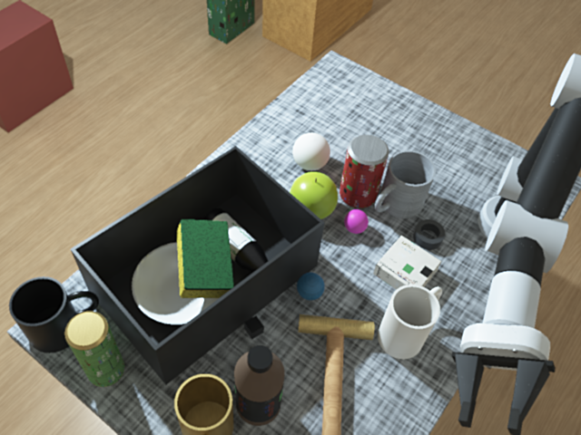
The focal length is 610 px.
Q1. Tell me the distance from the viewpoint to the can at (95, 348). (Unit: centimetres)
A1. approximately 74.7 centimetres

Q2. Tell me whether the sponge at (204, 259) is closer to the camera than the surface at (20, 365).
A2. yes

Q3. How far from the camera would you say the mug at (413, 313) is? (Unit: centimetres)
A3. approximately 90.7 centimetres

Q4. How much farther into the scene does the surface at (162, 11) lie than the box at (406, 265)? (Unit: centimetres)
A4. approximately 168.0 centimetres

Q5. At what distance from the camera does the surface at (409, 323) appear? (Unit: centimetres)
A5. approximately 92.9 centimetres

